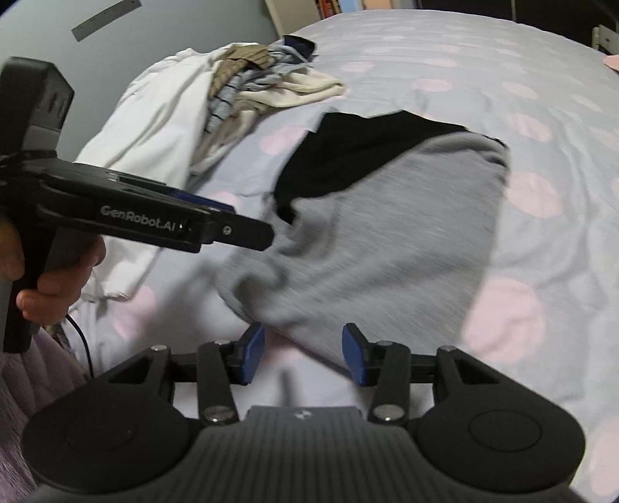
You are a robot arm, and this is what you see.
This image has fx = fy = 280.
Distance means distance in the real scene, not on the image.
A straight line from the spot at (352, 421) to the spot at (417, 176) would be 0.25 m long.
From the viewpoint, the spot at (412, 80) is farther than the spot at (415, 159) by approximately 0.15 m.
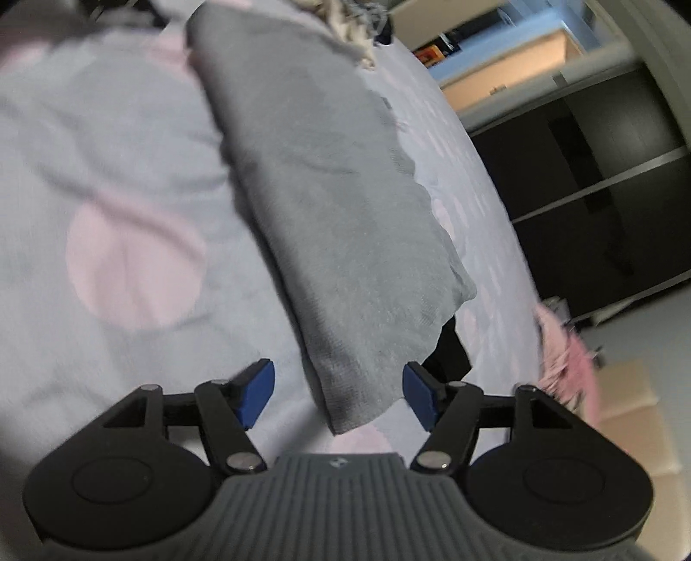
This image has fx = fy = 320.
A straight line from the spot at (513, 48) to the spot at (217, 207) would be 4.11 m long.
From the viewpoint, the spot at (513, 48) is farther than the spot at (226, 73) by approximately 2.29 m.
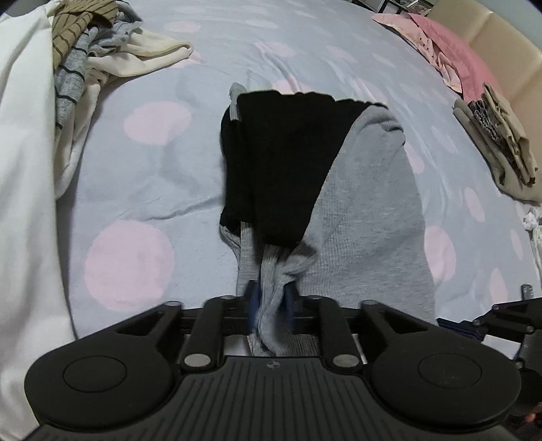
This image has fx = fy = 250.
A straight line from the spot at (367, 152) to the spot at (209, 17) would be 0.48 m long.
